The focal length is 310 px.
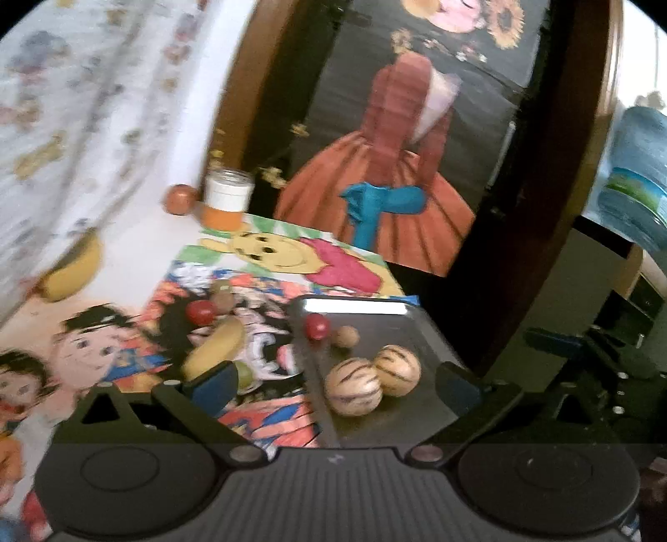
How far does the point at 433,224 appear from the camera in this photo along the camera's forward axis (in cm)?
92.2

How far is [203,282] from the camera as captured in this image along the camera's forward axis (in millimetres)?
376

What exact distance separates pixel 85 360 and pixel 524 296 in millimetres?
961

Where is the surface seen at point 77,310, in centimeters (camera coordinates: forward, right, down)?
(24.2, -27.4, 2.3)

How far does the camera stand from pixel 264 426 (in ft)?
0.754

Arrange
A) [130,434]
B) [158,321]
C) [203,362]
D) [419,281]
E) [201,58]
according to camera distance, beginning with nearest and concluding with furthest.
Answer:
[130,434]
[203,362]
[158,321]
[201,58]
[419,281]

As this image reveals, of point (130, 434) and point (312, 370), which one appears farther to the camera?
point (312, 370)

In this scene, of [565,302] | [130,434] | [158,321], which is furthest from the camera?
[565,302]

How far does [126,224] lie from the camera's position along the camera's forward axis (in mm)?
418

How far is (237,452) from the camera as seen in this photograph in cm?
5.8

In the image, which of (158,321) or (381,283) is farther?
(381,283)

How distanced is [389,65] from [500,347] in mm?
887

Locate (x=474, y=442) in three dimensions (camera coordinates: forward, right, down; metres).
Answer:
(0.063, 0.034, 0.037)

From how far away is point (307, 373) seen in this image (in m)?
0.290

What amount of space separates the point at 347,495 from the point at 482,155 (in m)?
1.000

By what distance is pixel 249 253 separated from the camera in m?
0.498

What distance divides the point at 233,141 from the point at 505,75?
0.835 meters

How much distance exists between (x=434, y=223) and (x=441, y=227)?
30 millimetres

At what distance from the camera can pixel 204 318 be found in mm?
298

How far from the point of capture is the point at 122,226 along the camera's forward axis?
407 mm

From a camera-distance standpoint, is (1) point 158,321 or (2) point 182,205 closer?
(1) point 158,321

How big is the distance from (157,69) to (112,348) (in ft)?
1.177

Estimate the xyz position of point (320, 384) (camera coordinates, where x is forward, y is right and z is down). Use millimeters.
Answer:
(281, -15, 90)
